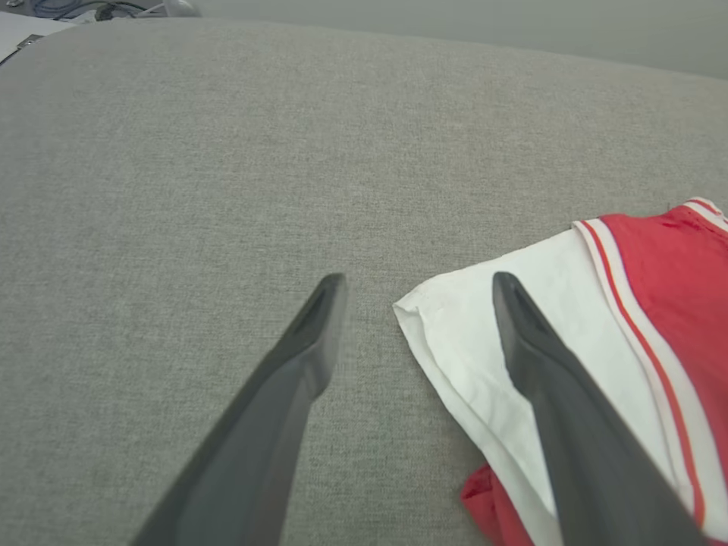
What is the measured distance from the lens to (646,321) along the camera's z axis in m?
0.182

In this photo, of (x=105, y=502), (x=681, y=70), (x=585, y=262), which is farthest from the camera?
(x=681, y=70)

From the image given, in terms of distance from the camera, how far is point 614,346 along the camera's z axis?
17.8cm

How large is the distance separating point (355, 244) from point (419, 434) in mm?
104

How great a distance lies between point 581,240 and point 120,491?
0.263 metres

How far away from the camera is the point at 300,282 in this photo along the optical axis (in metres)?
0.200

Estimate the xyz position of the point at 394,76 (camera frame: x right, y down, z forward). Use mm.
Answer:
(24, -154, 282)

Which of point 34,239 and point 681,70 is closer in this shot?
point 34,239

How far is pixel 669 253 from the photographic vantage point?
7.99 inches

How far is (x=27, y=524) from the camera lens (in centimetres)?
16.0

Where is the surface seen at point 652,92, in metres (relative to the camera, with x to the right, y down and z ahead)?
(0.256, -0.161, 0.292)

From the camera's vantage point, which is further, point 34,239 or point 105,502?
point 34,239

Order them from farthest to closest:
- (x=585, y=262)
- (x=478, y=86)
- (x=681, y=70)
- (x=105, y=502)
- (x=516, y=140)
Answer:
(x=681, y=70) → (x=478, y=86) → (x=516, y=140) → (x=585, y=262) → (x=105, y=502)

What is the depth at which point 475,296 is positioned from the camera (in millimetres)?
193

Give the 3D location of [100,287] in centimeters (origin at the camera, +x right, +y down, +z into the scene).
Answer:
(-13.4, 0.7, 20.1)

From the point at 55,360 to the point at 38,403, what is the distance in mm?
20

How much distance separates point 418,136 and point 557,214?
10.6cm

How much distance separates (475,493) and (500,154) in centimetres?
20.2

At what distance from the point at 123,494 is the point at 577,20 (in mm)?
687

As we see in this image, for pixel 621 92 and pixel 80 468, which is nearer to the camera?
pixel 80 468

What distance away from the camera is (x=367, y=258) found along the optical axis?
206mm

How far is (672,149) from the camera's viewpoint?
25.3 centimetres

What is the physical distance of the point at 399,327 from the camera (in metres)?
0.190
